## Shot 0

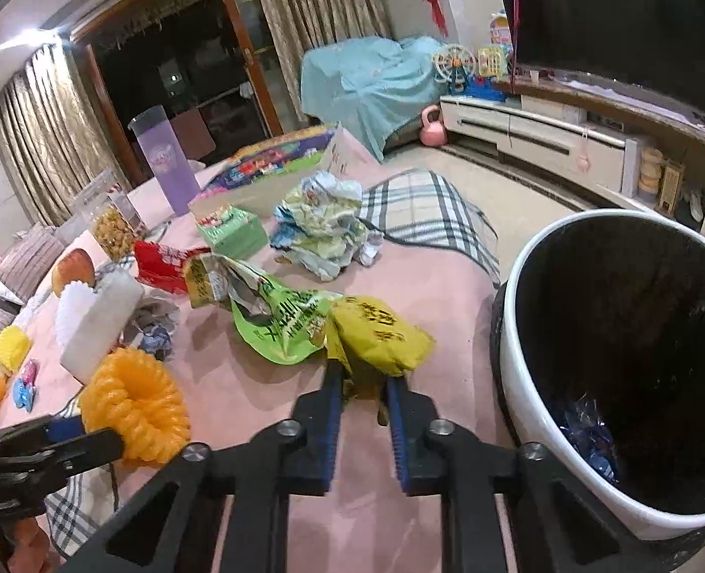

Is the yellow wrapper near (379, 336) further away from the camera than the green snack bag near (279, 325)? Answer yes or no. No.
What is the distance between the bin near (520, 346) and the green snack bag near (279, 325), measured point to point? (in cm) 12.6 cm.
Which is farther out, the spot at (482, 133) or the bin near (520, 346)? The spot at (482, 133).
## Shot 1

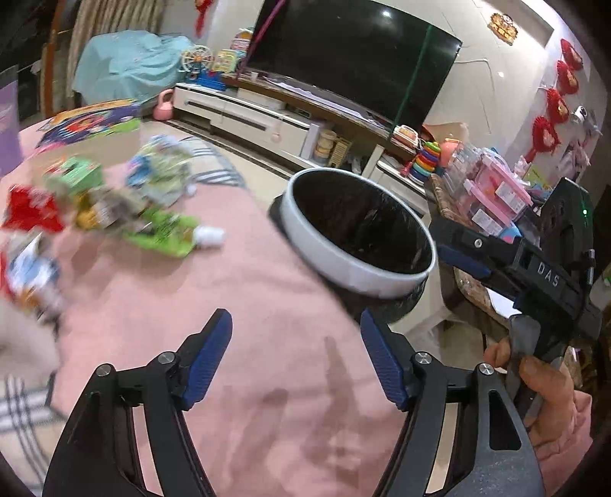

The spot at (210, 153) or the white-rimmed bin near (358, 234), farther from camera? The white-rimmed bin near (358, 234).
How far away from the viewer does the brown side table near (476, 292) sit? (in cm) 34.5 cm.
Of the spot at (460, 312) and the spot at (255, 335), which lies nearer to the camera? The spot at (255, 335).
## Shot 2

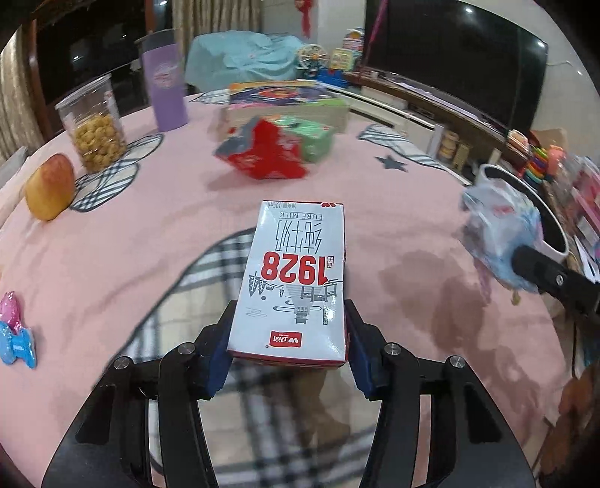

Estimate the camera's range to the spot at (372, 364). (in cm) 6.9 cm.
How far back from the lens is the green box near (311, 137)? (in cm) 23.1 cm.
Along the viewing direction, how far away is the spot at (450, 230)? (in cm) 19.0 cm.
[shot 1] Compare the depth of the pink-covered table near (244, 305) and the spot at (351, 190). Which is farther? The spot at (351, 190).
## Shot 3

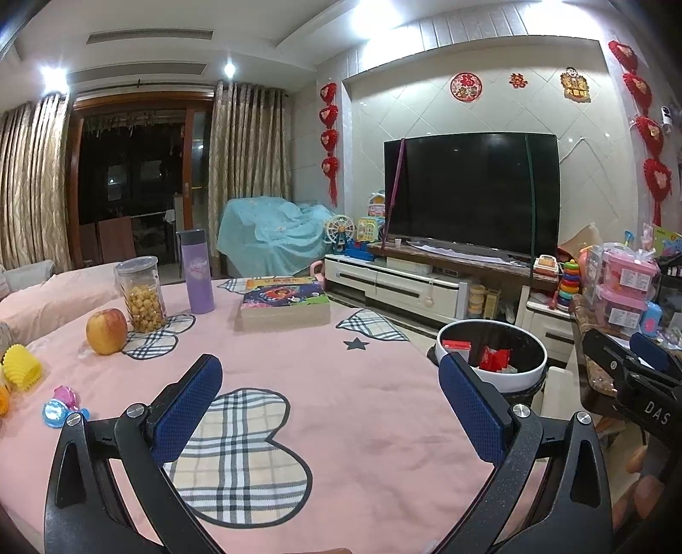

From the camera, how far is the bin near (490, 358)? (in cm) 31.6 cm.
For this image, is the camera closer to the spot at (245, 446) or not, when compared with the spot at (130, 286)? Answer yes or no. Yes.
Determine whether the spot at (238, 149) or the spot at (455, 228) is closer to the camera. The spot at (455, 228).
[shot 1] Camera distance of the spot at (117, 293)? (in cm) 14.2 cm.
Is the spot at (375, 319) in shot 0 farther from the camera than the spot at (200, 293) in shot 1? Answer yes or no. No.
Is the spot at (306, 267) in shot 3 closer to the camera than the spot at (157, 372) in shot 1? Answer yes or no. No.
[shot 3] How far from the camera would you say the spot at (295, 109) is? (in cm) 271.2 cm.
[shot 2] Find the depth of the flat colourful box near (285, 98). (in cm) 30.1 cm.
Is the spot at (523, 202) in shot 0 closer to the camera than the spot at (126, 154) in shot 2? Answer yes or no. No.
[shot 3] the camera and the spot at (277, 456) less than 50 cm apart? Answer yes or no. Yes.
